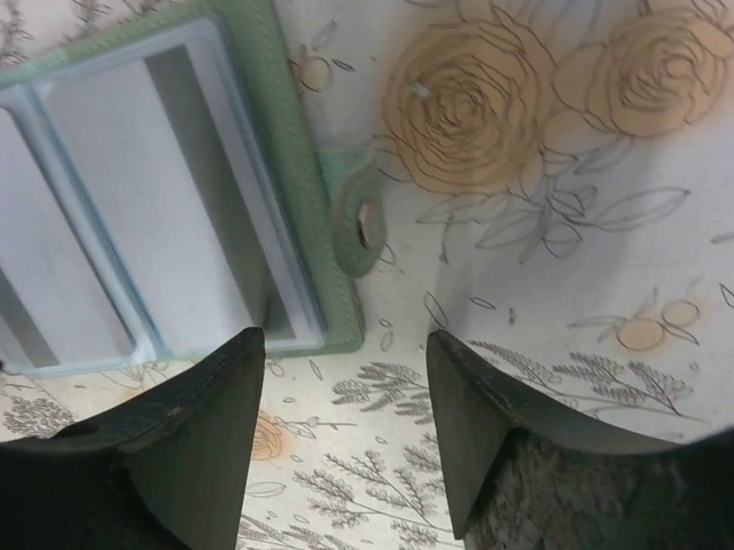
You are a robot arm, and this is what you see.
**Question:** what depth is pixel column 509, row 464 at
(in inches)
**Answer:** around 3.0 in

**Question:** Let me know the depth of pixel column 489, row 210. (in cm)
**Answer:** around 13.1 cm

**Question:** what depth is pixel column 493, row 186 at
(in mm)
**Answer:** around 128 mm

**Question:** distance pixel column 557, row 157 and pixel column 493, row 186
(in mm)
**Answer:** around 16 mm

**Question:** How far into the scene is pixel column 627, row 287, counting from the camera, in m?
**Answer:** around 0.132 m

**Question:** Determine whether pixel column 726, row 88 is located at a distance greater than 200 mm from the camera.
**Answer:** nope

